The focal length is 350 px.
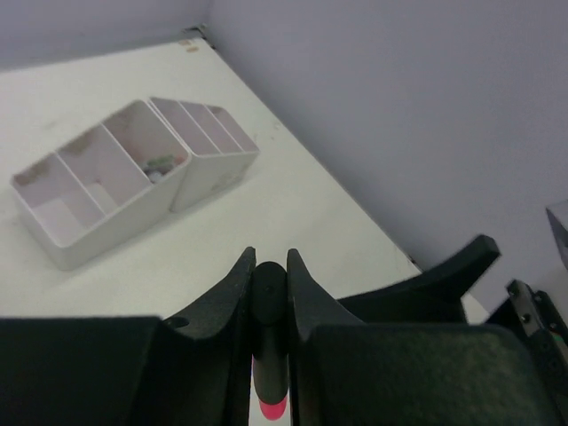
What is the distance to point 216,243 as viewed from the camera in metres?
0.490

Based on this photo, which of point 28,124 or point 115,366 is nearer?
point 115,366

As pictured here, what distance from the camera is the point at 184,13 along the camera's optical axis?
68.1 cm

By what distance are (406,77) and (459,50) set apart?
84mm

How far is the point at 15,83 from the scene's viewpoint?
473 millimetres

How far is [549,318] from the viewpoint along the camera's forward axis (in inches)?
7.20

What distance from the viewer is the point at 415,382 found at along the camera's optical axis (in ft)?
0.101

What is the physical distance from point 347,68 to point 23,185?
50.6 centimetres

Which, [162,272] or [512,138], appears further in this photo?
[512,138]

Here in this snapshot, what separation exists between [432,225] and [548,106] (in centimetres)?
26.0

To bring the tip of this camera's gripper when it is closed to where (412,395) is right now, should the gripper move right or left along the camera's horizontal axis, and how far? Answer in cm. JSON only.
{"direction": "right", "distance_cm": 1.9}

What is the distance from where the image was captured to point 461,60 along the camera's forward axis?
0.498 m

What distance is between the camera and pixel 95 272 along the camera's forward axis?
40.0 cm

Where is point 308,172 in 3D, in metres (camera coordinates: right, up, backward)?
(0.035, 0.080, -0.648)

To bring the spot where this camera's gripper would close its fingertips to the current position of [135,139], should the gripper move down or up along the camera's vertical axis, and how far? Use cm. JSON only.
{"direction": "up", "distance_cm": 11.4}

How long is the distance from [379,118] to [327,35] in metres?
0.170

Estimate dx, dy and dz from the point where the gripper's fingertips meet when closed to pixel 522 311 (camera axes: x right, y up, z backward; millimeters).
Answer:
(138, -29, -43)

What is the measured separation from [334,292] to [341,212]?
159mm

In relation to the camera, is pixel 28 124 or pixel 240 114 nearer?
pixel 28 124

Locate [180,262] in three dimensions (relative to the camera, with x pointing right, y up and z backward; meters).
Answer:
(-0.143, -0.061, -0.452)

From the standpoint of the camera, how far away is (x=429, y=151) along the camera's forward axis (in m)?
0.585

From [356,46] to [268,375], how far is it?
0.584 m

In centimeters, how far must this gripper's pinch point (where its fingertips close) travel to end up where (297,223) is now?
42.7

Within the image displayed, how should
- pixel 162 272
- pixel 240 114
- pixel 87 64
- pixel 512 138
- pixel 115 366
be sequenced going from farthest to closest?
pixel 240 114, pixel 87 64, pixel 512 138, pixel 162 272, pixel 115 366

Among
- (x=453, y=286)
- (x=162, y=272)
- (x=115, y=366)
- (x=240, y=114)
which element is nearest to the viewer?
(x=115, y=366)

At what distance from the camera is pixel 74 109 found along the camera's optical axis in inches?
19.44

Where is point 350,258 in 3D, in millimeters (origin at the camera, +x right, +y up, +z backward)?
(102, -73, -586)
